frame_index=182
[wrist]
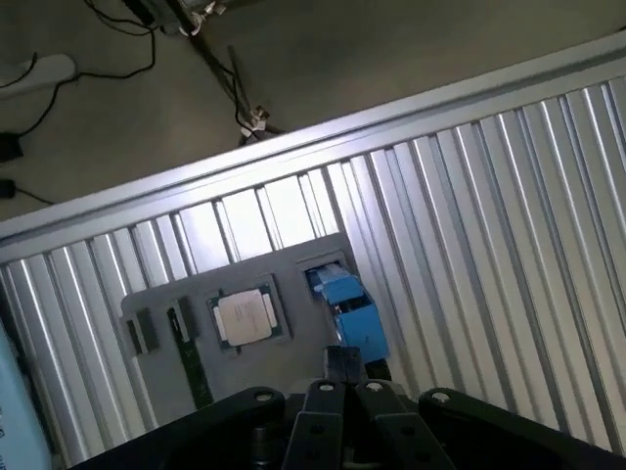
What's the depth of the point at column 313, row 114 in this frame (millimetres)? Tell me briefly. Approximately 1156 millimeters.
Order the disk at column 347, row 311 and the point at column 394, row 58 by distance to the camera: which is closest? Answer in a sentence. The disk at column 347, row 311 is closer.
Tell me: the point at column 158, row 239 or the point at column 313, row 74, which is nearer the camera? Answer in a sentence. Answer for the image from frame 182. The closer one is the point at column 158, row 239.
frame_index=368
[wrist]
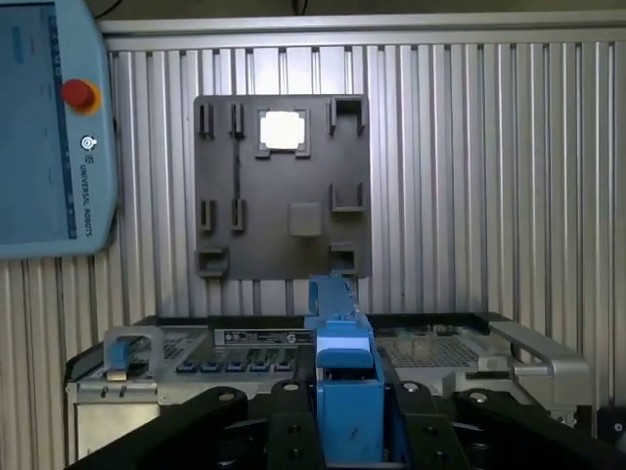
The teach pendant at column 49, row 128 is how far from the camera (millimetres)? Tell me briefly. Roughly 425 millimeters.
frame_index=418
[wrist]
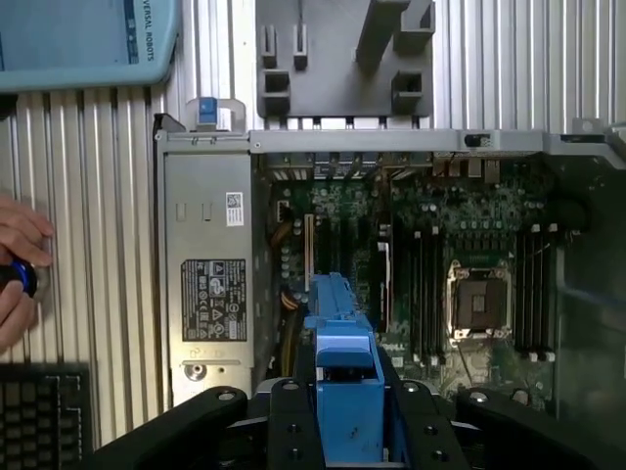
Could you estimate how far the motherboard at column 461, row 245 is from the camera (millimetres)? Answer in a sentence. The motherboard at column 461, row 245 sits about 442 millimeters away.
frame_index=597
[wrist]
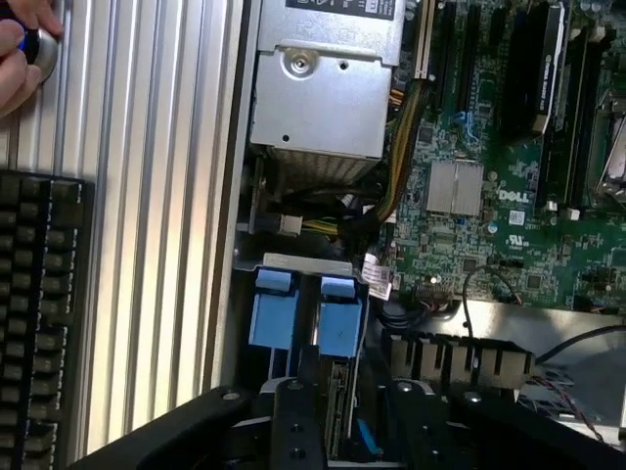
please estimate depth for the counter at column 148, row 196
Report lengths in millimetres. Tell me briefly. Roughly 351 millimeters from the viewpoint.
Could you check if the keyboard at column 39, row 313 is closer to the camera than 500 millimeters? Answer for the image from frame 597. Yes
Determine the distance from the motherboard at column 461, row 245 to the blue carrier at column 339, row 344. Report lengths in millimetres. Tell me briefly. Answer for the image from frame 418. About 360 millimeters, straight-line.
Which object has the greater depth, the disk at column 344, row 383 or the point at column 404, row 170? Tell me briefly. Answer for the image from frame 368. The point at column 404, row 170, I'd say.
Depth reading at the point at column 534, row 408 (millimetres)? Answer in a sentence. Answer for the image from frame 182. That's 341 millimeters.
